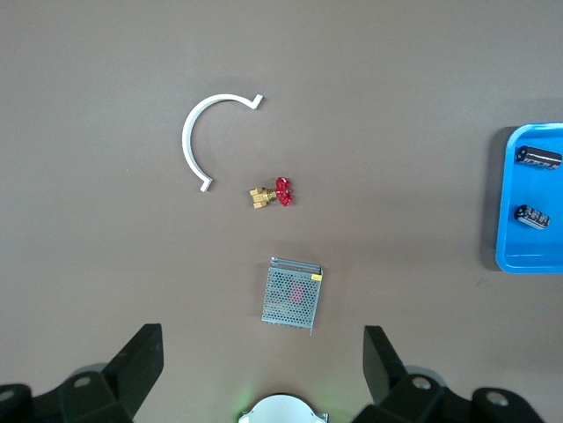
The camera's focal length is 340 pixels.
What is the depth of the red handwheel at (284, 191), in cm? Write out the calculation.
Actual size ≈ 5.0 cm
Edges: (284, 177), (284, 205)
Size in pixels = 205 - 177 = 28 px
Distance = focal length · actual size / size in pixels = 340 · 5.0 / 28 = 60.7 cm
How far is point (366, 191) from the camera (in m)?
0.63
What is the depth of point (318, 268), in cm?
65.1
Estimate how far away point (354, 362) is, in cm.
69.7
